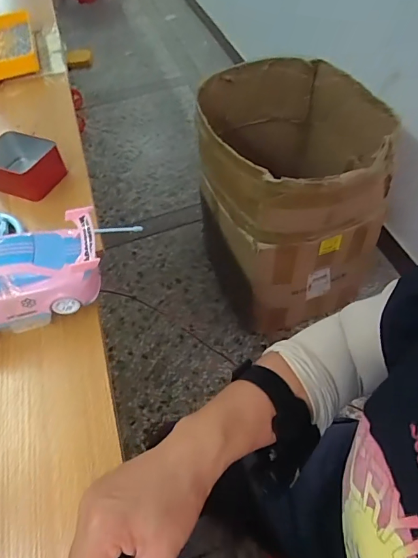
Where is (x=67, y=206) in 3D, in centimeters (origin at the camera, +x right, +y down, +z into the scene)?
(-20.7, -10.7, 60.1)

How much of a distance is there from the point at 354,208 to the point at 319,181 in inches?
6.30

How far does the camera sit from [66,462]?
1.209 feet

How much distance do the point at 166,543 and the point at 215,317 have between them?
3.410ft

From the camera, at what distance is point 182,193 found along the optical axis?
1.559 m

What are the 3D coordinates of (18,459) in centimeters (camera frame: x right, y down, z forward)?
(-17.4, 16.5, 37.5)

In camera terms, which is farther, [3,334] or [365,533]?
[3,334]

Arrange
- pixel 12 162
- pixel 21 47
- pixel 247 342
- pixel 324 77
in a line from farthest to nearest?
pixel 247 342, pixel 324 77, pixel 21 47, pixel 12 162

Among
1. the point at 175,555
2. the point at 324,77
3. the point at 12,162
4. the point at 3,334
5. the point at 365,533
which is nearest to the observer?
the point at 365,533

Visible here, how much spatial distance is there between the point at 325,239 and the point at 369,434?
736mm

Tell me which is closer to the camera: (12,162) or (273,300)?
(12,162)

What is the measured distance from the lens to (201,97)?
1.013m

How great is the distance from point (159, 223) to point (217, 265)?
1.137 ft

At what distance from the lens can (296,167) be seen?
4.057 ft

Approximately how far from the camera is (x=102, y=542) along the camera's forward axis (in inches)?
9.37

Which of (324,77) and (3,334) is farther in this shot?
(324,77)

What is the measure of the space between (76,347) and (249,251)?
2.014ft

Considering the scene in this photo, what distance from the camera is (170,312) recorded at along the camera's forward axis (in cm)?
131.3

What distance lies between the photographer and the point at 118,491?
0.842 ft

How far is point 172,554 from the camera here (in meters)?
0.255

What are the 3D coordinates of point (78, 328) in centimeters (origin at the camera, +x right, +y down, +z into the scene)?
(-14.1, 5.3, 44.3)

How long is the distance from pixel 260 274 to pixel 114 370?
0.536 m

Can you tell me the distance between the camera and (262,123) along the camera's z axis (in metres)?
1.159
